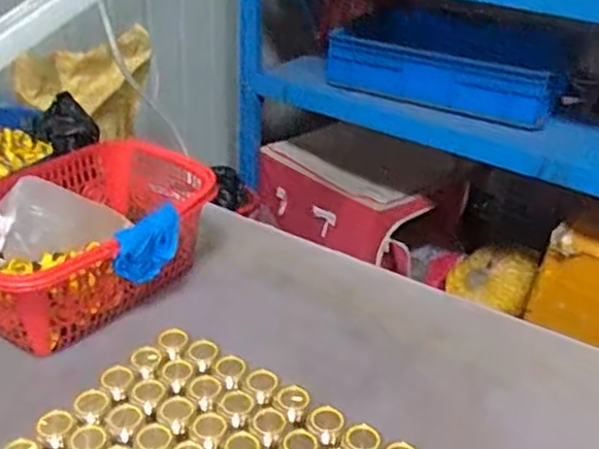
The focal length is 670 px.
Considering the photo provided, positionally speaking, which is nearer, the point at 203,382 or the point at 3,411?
the point at 203,382

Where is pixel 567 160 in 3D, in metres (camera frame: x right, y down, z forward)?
(0.616, -0.148, 1.551)

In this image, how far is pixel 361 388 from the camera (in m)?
0.60

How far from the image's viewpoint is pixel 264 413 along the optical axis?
53.5 centimetres

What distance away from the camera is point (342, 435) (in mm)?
520

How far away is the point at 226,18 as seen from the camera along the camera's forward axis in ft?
5.03

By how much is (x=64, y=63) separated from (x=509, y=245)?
1092mm

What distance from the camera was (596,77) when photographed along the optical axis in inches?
58.13

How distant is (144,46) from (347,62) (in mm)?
524

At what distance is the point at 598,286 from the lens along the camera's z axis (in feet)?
4.20

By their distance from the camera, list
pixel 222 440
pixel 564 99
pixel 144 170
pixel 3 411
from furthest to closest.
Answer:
pixel 564 99, pixel 144 170, pixel 3 411, pixel 222 440

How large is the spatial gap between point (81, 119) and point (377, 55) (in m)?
0.84

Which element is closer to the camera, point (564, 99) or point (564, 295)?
point (564, 295)

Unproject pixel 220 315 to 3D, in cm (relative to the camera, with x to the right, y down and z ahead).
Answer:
(-8.6, 9.9, 72.5)

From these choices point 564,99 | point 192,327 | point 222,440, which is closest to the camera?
point 222,440

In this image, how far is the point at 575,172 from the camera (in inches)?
61.26

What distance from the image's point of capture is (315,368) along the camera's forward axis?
2.031ft

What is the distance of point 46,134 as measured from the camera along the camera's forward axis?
84.3 cm

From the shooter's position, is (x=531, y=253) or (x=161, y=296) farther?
(x=531, y=253)

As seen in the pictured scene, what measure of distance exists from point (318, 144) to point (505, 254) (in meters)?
0.60

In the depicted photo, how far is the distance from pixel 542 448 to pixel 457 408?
75 millimetres

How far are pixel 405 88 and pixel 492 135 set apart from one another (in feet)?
0.75

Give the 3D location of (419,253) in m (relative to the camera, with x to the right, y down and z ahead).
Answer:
(0.323, 0.079, 1.816)
